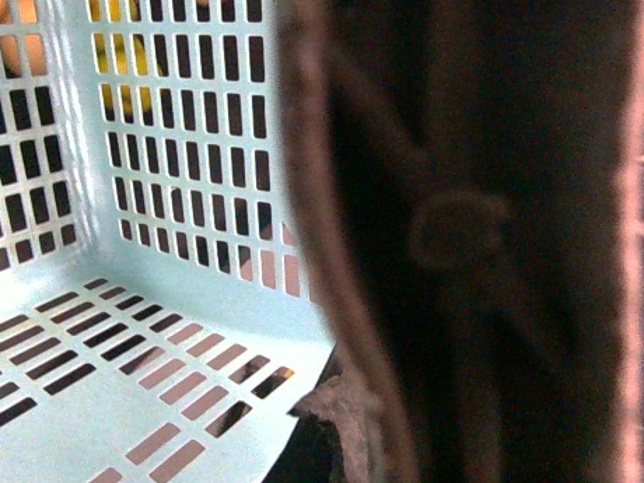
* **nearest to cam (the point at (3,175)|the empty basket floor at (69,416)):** empty basket floor at (69,416)
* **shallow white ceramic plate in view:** false
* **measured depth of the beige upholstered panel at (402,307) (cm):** beige upholstered panel not visible
